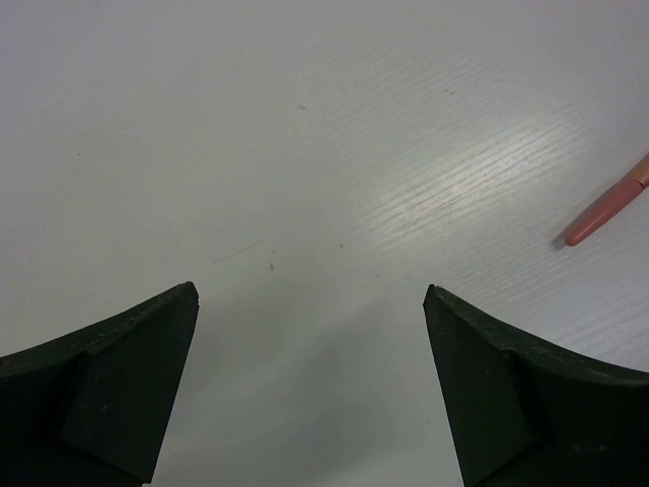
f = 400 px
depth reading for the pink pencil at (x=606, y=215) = 21.2 centimetres
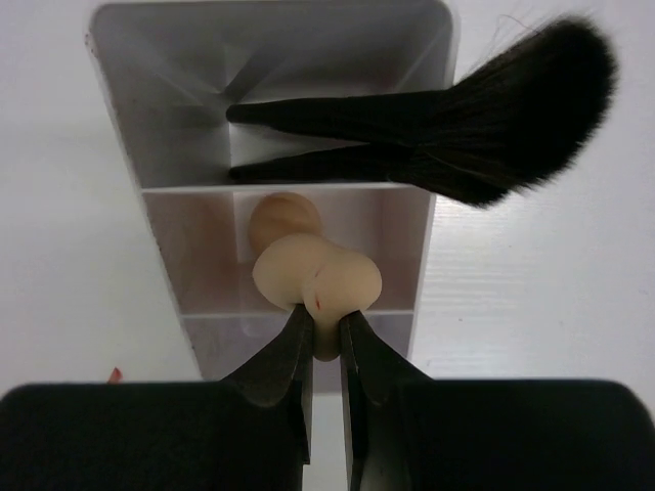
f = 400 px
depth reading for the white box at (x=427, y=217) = 13.4 centimetres
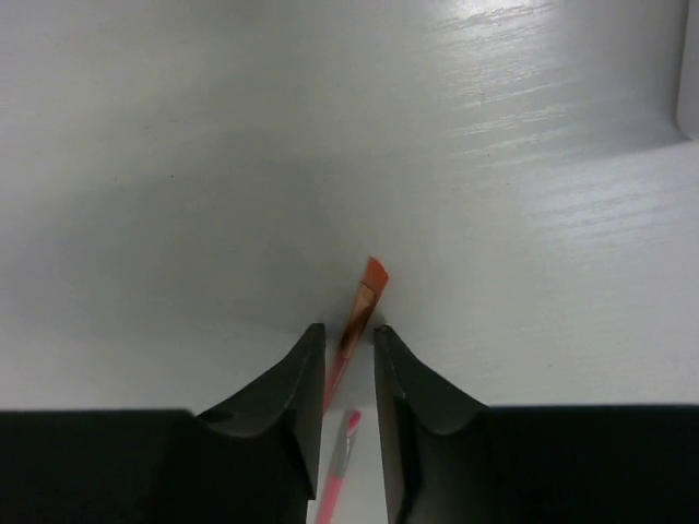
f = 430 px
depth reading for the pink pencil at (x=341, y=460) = 18.8 centimetres
